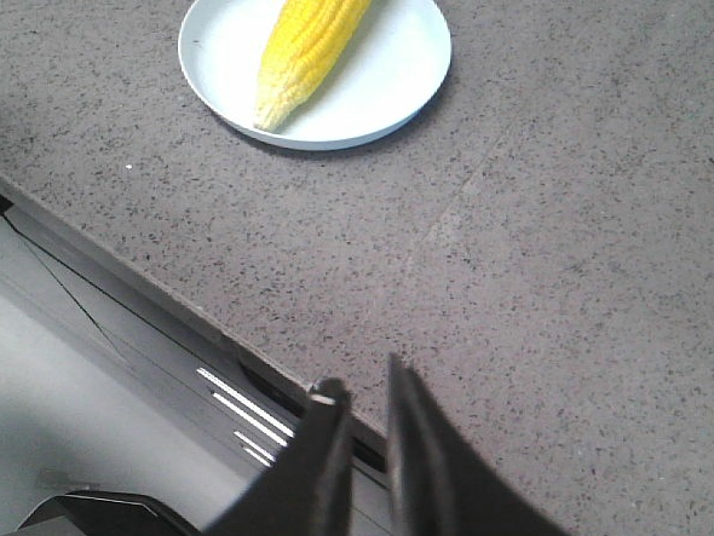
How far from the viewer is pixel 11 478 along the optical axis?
1123 mm

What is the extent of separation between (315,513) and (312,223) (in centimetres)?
28.8

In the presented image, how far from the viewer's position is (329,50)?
38.1 centimetres

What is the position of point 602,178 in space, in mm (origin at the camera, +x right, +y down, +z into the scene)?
(156, -57, 379)

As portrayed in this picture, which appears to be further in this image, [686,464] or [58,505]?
[58,505]

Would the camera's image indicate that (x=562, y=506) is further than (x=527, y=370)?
No

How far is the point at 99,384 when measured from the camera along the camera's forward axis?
1218 mm

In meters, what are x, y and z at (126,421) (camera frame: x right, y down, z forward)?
(-0.451, 0.300, 1.184)

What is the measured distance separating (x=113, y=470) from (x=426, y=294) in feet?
3.334

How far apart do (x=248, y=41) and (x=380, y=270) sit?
20.1cm

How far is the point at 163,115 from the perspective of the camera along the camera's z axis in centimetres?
39.1

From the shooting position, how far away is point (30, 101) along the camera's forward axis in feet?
1.286

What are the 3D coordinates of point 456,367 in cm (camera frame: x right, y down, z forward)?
(5.2, 5.2, 31.4)

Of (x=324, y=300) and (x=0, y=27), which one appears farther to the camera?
(x=0, y=27)

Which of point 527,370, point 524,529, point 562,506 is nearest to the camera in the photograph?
point 524,529

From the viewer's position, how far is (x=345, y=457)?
0.107m

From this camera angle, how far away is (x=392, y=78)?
41.3cm

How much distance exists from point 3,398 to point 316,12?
1139mm

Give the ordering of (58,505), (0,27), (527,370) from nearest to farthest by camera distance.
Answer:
(527,370) < (0,27) < (58,505)

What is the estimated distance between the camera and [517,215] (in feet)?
1.189

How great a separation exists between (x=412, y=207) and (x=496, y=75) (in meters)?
0.133

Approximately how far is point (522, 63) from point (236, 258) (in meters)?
0.252

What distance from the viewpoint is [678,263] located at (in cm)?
35.0
